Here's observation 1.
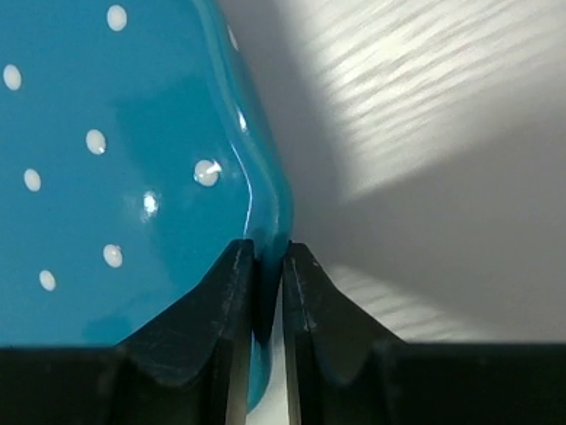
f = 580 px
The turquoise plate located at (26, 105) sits 6.8 inches from the camera.
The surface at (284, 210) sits 5.3 inches from the camera.
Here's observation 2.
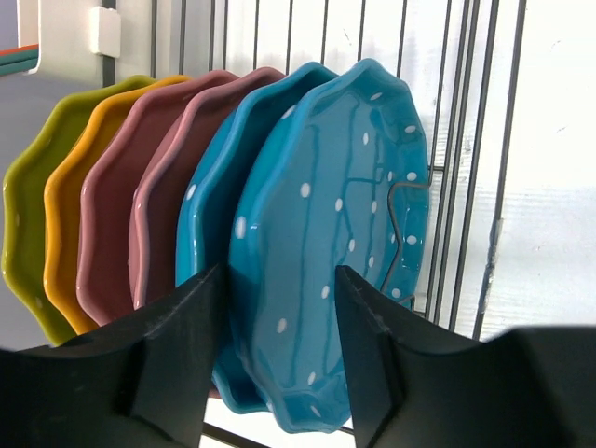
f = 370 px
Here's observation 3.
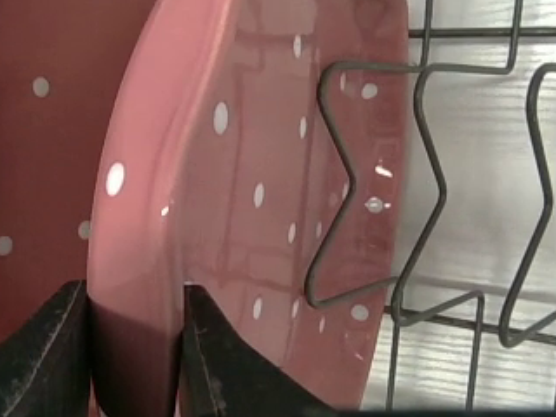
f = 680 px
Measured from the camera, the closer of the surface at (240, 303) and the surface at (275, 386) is the surface at (275, 386).
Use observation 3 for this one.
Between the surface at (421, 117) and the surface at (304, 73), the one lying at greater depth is the surface at (421, 117).
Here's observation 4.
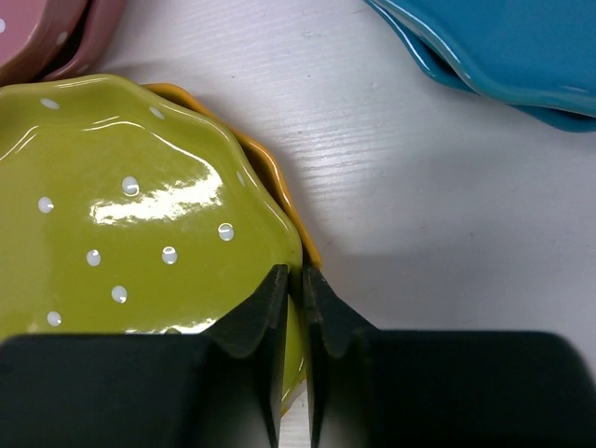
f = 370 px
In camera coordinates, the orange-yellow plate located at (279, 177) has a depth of 6.3 inches.
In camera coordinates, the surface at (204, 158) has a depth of 6.5 inches.
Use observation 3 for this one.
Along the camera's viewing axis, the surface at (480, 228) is 11.3 inches out.
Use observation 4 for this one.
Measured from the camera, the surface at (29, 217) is 7.2 inches away.
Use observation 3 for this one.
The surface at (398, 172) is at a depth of 10.7 inches.
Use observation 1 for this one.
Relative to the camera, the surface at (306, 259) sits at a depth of 4.9 inches.
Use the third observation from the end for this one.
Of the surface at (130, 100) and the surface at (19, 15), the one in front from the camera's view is the surface at (130, 100).
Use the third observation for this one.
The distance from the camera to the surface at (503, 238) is 11.2 inches.
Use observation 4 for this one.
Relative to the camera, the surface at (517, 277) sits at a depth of 6.2 inches.
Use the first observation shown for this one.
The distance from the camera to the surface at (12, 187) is 7.4 inches.
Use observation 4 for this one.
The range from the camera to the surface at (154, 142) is 6.6 inches.
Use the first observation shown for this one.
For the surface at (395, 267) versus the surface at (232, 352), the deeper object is the surface at (395, 267).
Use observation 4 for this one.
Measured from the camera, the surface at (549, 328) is 6.2 inches away.
